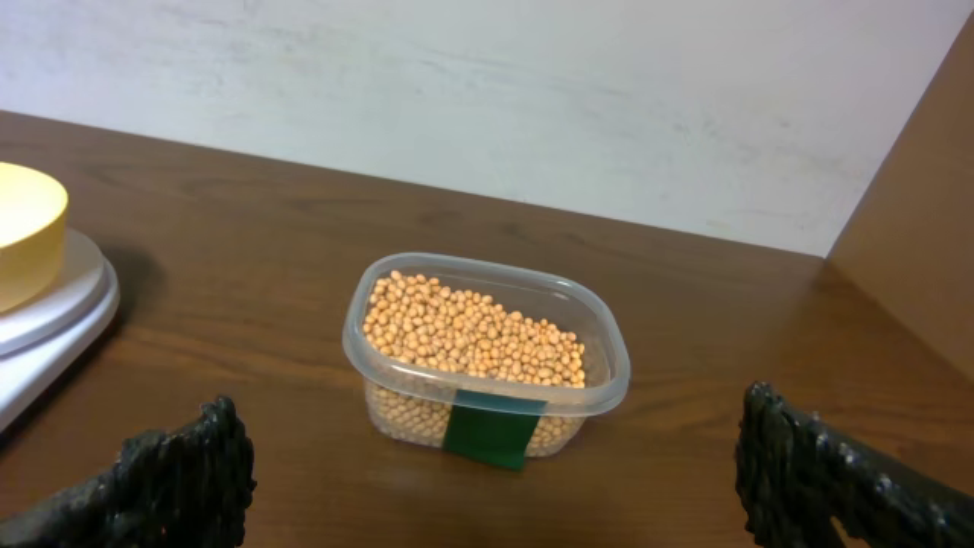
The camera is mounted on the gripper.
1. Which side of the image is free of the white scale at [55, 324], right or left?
right
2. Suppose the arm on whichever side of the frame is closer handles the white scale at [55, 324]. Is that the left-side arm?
yes
